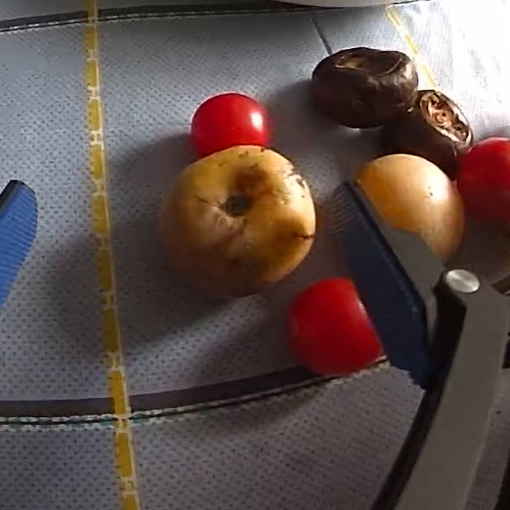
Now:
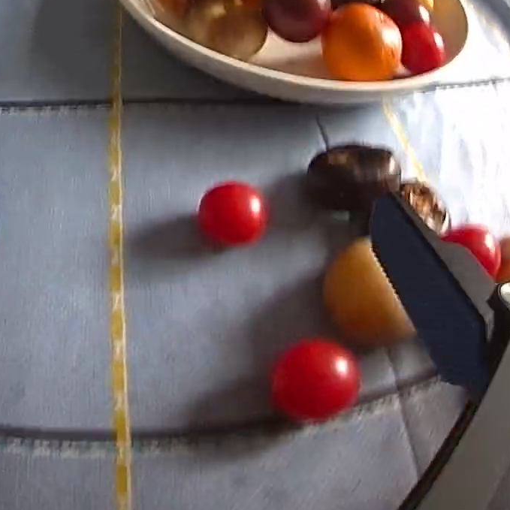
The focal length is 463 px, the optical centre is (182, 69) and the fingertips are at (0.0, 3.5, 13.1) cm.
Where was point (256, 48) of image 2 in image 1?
out of view
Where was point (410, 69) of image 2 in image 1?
out of view
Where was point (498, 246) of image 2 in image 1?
out of view
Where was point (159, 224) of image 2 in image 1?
[147, 147]
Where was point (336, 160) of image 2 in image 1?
[344, 66]
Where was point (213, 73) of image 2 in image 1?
out of view
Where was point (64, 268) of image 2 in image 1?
[42, 206]
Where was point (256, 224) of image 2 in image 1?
[258, 142]
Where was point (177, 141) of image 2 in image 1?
[163, 53]
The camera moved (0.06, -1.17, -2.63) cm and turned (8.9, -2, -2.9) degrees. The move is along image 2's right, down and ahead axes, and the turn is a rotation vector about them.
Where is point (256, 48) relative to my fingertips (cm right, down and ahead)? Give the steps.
In image 1: out of view, so can't triangulate
Estimated depth ≈ 24.9 cm
Right of the camera = (x − centre x) × depth ÷ focal length = (256 − 182) × 24.9 ÷ 463 = 4.0 cm
Down from the camera = (y − centre y) × depth ÷ focal length = (48 − 69) × 24.9 ÷ 463 = -1.1 cm
From the fingertips = (right, down, depth) − fingertips = (4.0, -1.1, 24.9) − (0.0, 3.5, 13.1) = (4.0, -4.6, 11.8) cm
Would the fingertips close on that exact spot? no
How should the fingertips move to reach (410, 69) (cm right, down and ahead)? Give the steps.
In image 1: out of view, so can't triangulate
Estimated depth ≈ 24.6 cm
Right of the camera ≈ 13.3 cm
Down from the camera ≈ 0.0 cm
From the fingertips = (right, down, depth) − fingertips = (13.3, 0.0, 24.6) − (0.0, 3.5, 13.1) = (13.3, -3.5, 11.5) cm
Would the fingertips close on that exact spot? no
